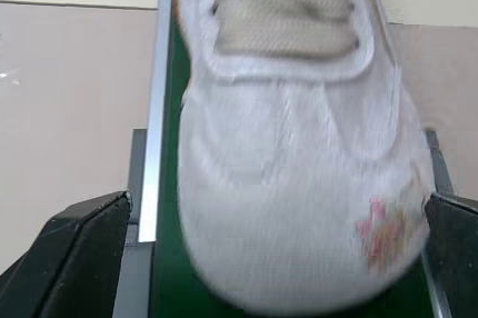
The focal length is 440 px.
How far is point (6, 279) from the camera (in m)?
0.065
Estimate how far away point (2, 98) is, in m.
0.240
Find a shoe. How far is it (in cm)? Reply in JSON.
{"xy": [306, 176], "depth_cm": 9.9}
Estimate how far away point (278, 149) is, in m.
0.102
